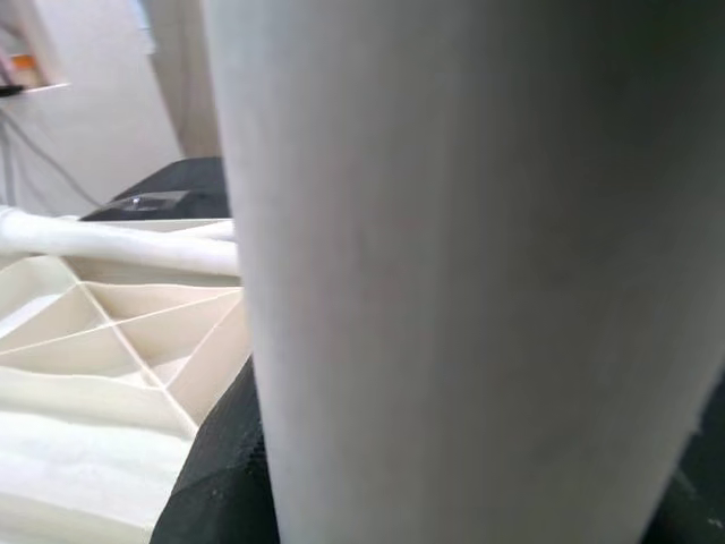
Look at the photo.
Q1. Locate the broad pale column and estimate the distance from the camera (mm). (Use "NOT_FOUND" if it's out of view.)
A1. (475, 273), 44mm

